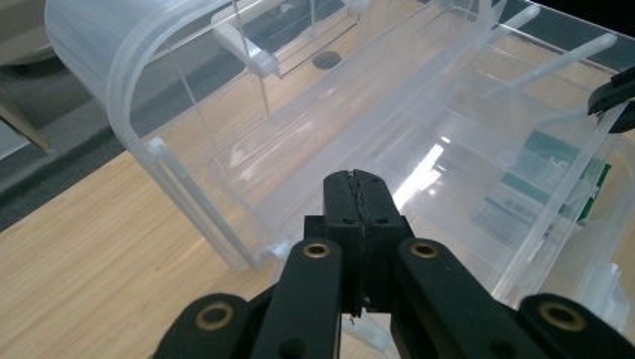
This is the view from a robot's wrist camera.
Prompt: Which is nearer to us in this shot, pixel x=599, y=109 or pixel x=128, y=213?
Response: pixel x=599, y=109

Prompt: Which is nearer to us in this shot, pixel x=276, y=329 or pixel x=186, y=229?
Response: pixel x=276, y=329

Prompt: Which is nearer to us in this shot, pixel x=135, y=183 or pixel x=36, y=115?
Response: pixel x=135, y=183

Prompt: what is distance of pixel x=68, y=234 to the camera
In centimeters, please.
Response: 39 cm

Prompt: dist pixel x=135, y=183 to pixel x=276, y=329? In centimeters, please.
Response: 44 cm

